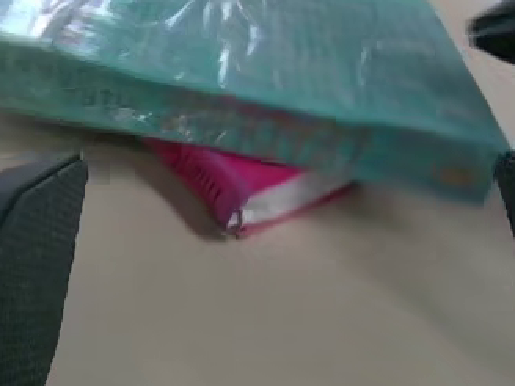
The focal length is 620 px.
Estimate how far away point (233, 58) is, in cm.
25.3
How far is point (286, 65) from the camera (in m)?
0.26
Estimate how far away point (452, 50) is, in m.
0.31
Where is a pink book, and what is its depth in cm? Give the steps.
Pixel: (252, 196)
Edge pixels: (233, 234), (249, 158)
Span in pixels = √((249 - 233)² + (234 - 158)²) = 78 px
Actual span ≈ 3.0 cm
Depth = focal length · actual span / span in pixels = 620 · 3.0 / 78 = 23.8 cm
